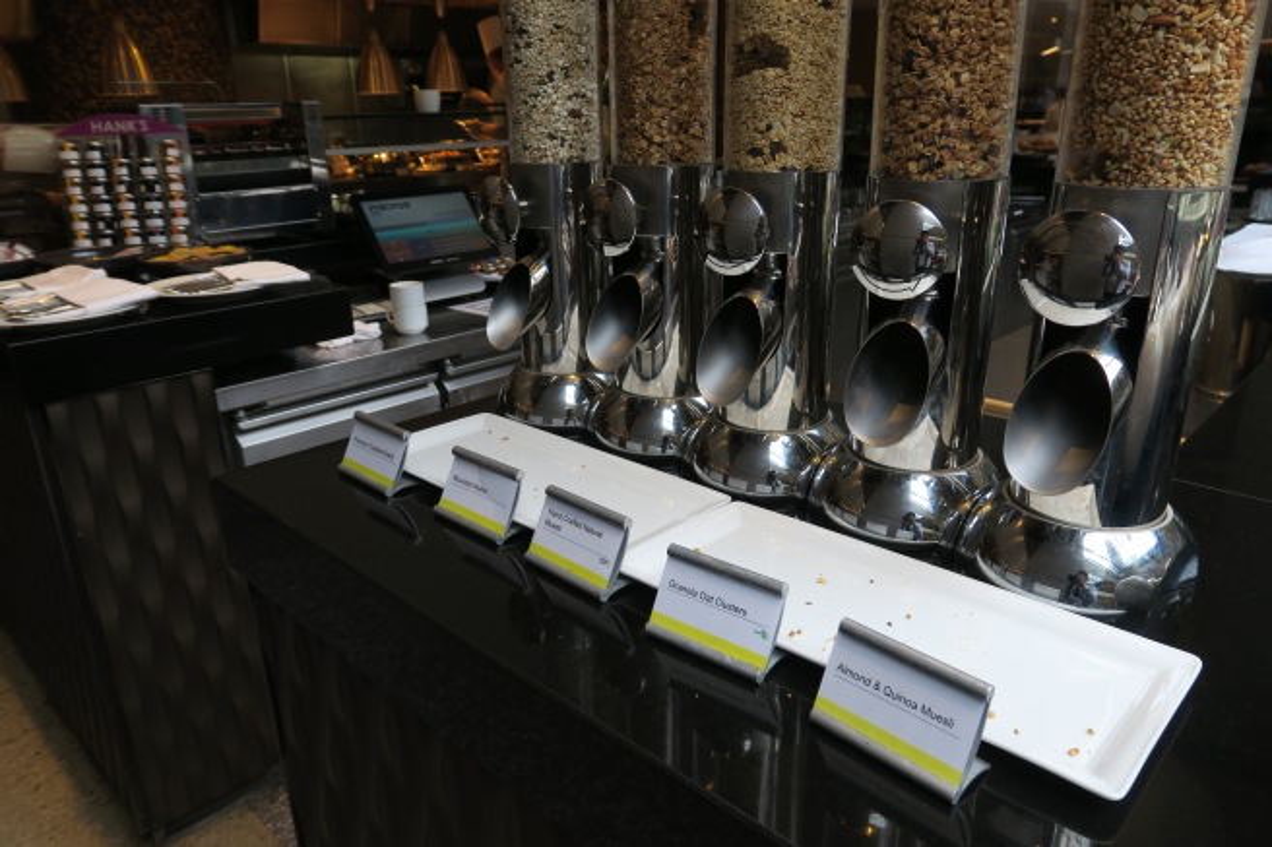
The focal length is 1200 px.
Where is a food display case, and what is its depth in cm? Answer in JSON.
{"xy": [413, 148], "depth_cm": 364.6}
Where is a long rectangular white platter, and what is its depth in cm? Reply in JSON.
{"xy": [968, 628], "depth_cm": 89.4}
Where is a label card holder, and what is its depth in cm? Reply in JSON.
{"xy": [904, 708], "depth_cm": 79.4}
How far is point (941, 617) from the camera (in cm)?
90.8
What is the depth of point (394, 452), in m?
1.173
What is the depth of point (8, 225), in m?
2.217
